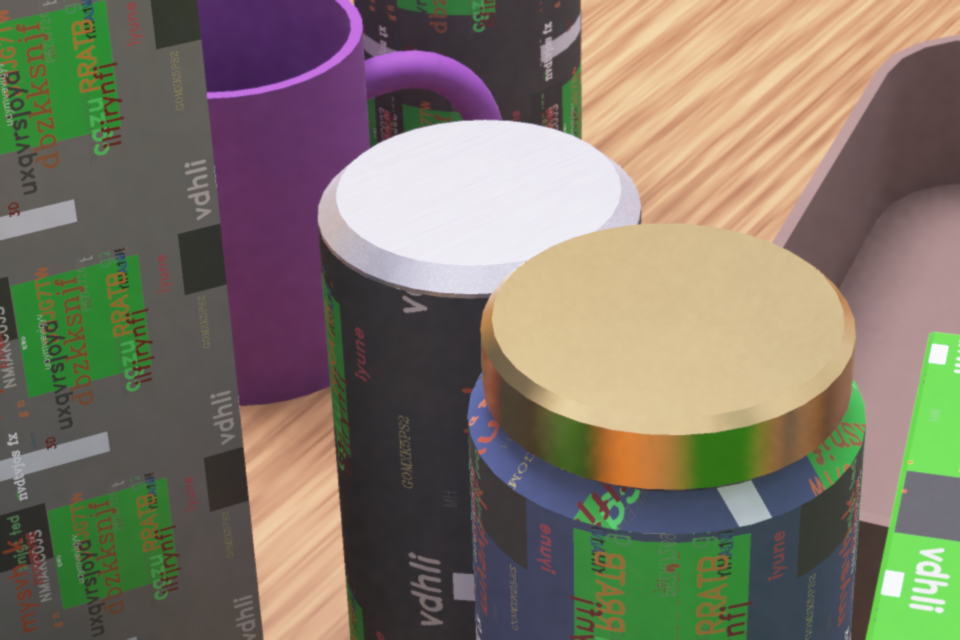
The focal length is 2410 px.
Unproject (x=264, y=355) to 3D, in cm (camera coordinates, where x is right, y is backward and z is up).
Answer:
(-5.7, -63.1, -0.9)

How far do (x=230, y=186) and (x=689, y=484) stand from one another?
240mm

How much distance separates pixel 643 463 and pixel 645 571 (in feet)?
0.067

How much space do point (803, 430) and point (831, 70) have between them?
1.347 ft

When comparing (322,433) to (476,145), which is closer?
(476,145)

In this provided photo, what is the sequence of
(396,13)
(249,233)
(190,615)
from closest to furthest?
1. (190,615)
2. (249,233)
3. (396,13)

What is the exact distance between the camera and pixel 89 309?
1.424 feet

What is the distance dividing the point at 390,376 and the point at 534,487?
8.7 centimetres

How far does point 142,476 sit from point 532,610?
3.45 inches

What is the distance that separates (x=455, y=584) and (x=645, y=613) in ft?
0.356

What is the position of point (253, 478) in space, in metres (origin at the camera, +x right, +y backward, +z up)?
(-0.058, -0.612, -0.040)

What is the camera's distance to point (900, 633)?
292mm

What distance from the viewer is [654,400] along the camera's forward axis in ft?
1.277

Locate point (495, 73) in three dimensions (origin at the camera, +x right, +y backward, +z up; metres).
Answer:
(0.004, -0.677, 0.069)

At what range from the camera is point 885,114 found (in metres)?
0.684

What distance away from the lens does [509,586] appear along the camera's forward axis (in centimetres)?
41.7

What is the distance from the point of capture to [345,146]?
0.615 m

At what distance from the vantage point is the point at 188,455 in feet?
1.509

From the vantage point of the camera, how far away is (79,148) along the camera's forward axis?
0.417 metres

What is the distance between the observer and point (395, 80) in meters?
0.627

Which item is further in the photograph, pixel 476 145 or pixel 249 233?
pixel 249 233

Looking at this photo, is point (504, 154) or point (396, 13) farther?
point (396, 13)

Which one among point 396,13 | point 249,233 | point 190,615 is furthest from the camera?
point 396,13
